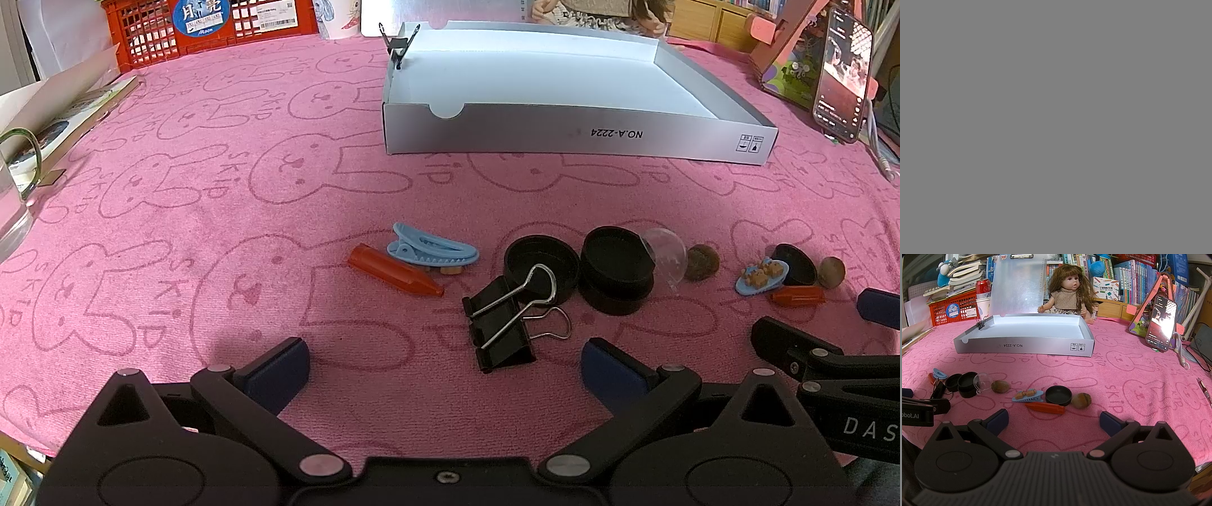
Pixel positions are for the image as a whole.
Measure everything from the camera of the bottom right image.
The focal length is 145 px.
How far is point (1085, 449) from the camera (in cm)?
12.6
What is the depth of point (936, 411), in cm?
12.6
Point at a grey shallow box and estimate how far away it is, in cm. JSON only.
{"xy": [1026, 346], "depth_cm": 26.1}
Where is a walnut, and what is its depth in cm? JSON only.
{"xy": [1081, 400], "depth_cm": 16.1}
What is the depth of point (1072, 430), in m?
0.144
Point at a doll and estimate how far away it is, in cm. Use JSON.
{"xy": [1069, 296], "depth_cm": 46.9}
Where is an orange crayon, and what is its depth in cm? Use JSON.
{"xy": [1044, 408], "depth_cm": 16.0}
